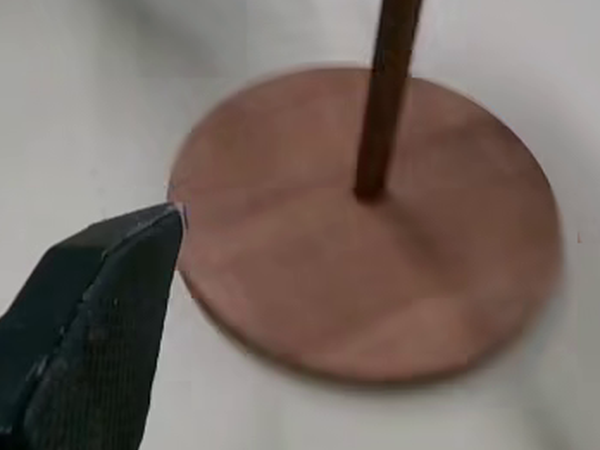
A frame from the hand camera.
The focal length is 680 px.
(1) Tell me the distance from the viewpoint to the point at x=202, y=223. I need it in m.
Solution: 0.229
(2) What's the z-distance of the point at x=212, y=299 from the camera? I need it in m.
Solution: 0.212
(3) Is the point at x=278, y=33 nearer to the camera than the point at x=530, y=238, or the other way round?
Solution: point at x=530, y=238
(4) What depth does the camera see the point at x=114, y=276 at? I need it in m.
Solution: 0.076
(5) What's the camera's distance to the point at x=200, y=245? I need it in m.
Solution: 0.223
